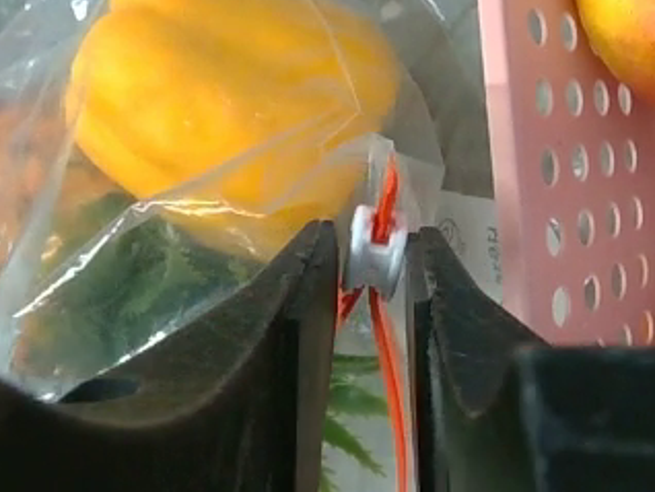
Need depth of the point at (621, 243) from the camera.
It's 19.2 cm away.
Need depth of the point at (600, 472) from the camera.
It's 3.1 cm away.
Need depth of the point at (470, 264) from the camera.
It's 25.6 cm away.
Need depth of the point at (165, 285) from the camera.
It's 22.1 cm away.
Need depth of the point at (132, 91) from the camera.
It's 20.3 cm away.
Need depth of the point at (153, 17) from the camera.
It's 20.4 cm away.
